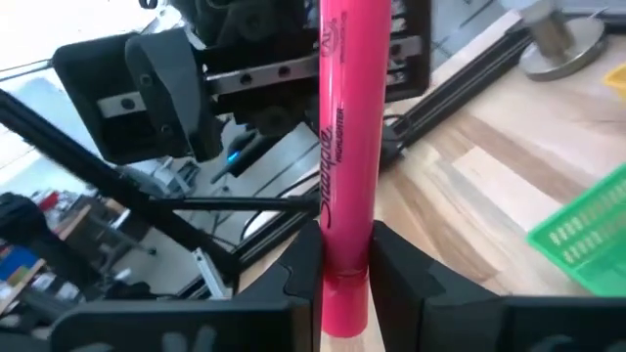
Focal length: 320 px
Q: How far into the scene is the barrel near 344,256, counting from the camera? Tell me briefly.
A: The camera is 0.1 m from the barrel near 344,256.
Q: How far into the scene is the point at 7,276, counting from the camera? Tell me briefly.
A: The camera is 2.6 m from the point at 7,276.
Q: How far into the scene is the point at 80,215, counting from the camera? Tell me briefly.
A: The camera is 3.5 m from the point at 80,215.
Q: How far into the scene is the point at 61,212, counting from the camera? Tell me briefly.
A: The camera is 3.5 m from the point at 61,212.
